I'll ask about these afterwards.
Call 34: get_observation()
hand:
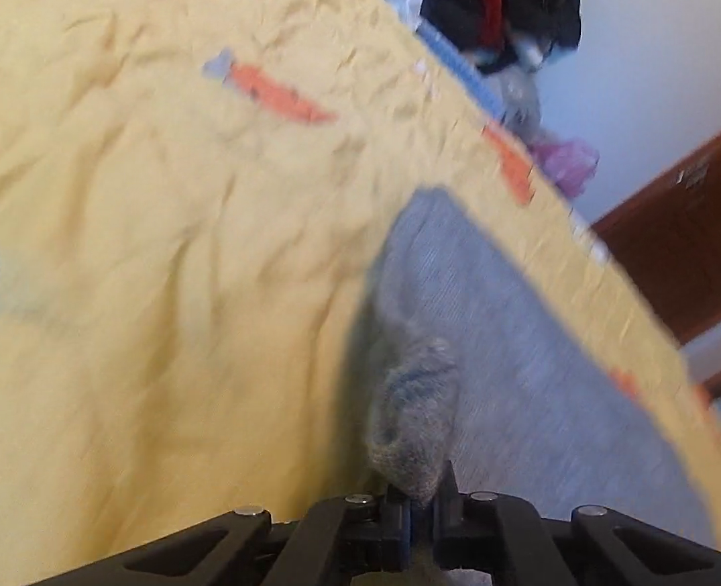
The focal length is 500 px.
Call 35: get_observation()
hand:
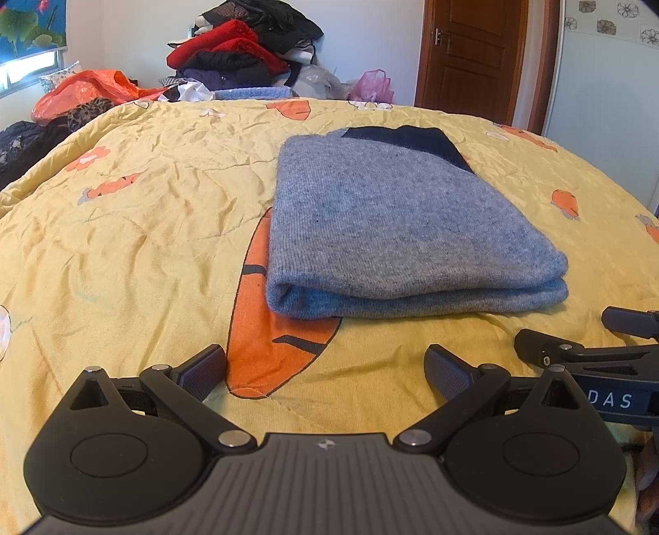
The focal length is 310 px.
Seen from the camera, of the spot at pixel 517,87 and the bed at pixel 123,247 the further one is the spot at pixel 517,87.
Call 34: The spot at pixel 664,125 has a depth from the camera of 1.956m.
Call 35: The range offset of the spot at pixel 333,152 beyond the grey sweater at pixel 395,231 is 0.056m.
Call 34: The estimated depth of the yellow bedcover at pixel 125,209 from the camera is 0.163m.
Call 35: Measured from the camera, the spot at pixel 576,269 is 0.209m away.
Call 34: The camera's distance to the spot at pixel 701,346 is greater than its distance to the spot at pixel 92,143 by 2.105m.
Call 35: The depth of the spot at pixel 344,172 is 0.225m.
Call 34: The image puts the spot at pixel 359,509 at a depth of 0.099m.
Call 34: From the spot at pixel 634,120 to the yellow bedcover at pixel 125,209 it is 2.412m.
